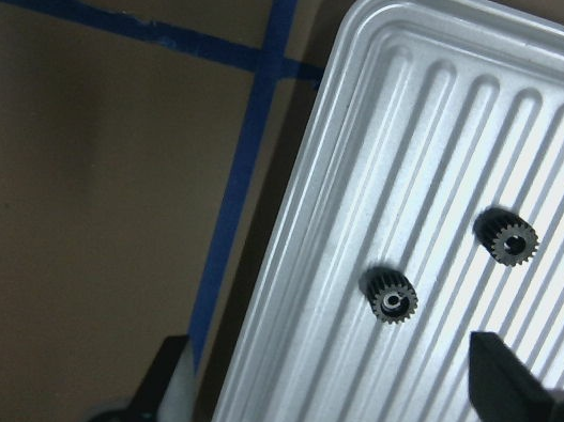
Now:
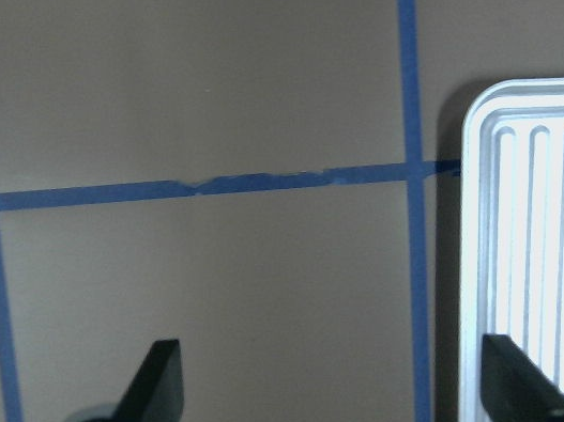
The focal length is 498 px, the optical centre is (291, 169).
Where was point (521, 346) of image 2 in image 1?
[330, 322]
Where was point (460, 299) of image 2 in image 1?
[274, 243]
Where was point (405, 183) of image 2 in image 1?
[252, 76]
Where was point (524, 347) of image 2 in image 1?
[334, 325]
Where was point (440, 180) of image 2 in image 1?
[298, 88]
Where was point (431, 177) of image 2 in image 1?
[288, 81]
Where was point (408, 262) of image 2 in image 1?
[226, 177]
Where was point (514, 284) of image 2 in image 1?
[346, 248]
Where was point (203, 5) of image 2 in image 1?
out of view
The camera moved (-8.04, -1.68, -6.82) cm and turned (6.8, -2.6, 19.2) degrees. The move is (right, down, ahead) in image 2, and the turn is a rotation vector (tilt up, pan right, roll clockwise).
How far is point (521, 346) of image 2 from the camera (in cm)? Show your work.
Match in image 1: (330, 322)
Lens distortion: small
Without the rotation = (330, 322) rotated by (-6.8, 2.6, -19.2) degrees = (415, 363)
Shift in x = 415 - 521 = -106 px
Pixels from centre = 415 - 291 = 124 px
Depth = (focal length * move right - pixels from centre * move ahead) / shift = (498 * (-8.04) - 124 * (-6.82)) / (-106) = (-4003.92 - (-845.68)) / (-106) = -3158.24 / (-106) = 29.8 cm
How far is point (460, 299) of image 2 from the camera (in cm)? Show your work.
Match in image 1: (274, 243)
Lens distortion: small
Without the rotation = (274, 243) rotated by (-6.8, 2.6, -19.2) degrees = (332, 301)
Shift in x = 332 - 460 = -128 px
Pixels from centre = 332 - 291 = 41 px
Depth = (focal length * move right - pixels from centre * move ahead) / shift = (498 * (-8.04) - 41 * (-6.82)) / (-128) = (-4003.92 - (-279.62)) / (-128) = -3724.3 / (-128) = 29.1 cm
